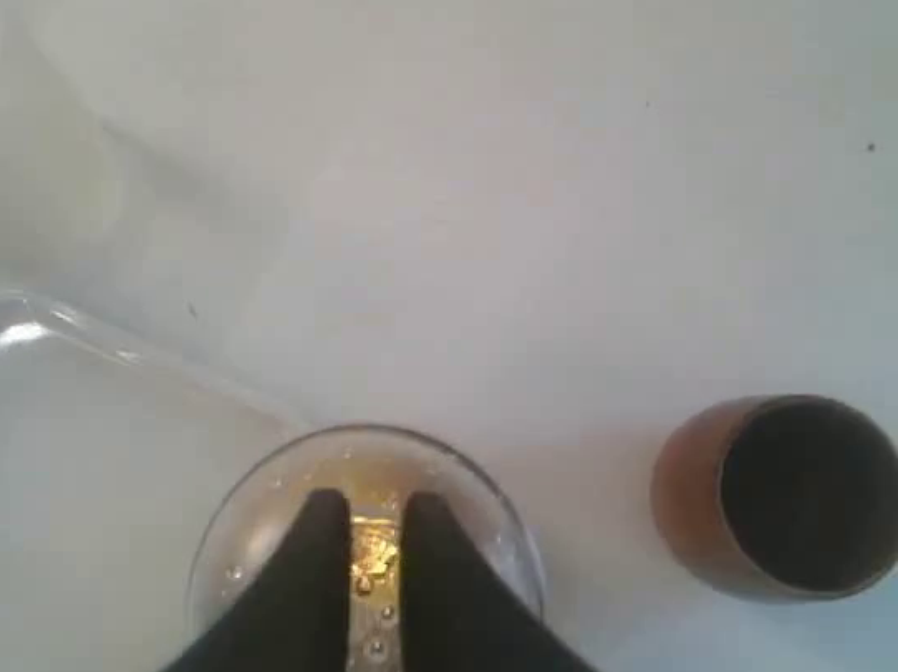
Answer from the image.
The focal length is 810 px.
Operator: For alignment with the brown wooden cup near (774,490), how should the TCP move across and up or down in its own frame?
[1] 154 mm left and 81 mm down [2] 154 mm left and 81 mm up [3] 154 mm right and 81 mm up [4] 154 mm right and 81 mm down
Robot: [4] 154 mm right and 81 mm down
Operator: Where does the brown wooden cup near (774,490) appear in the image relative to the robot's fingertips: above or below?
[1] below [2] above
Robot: [2] above
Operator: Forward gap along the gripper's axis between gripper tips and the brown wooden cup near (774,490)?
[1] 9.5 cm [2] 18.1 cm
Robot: [2] 18.1 cm
